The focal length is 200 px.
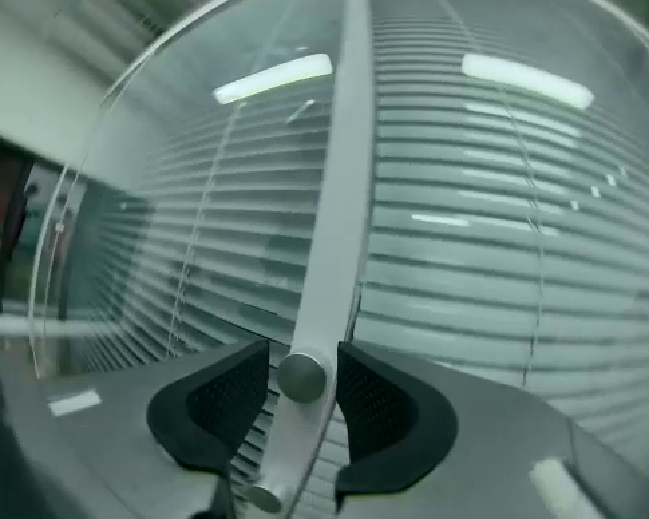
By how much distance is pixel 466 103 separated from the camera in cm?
13.6

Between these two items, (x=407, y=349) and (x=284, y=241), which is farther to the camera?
(x=284, y=241)

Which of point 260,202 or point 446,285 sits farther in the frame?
point 260,202

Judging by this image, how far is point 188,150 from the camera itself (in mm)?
238

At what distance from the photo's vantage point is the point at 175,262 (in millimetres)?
200

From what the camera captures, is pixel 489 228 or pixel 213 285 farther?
pixel 213 285

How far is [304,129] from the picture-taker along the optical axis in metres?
0.179

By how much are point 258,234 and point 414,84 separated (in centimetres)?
21.1

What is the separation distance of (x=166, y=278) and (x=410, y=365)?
26.0 centimetres

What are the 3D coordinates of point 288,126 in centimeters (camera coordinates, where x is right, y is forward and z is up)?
(-3.6, 18.6, 14.0)

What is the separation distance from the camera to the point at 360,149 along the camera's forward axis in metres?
0.126

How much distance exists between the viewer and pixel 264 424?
0.136 m

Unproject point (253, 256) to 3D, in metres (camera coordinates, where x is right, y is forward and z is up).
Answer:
(-0.062, 0.170, 0.003)

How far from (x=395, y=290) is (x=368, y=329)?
0.031m

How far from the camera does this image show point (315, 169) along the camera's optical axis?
0.549 ft

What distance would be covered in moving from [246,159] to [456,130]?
0.204m

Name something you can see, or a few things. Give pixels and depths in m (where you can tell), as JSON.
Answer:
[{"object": "small round metal knob", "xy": [300, 377]}, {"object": "pale frame post", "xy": [336, 155], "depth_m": 0.132}]

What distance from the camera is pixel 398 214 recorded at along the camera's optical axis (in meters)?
0.140
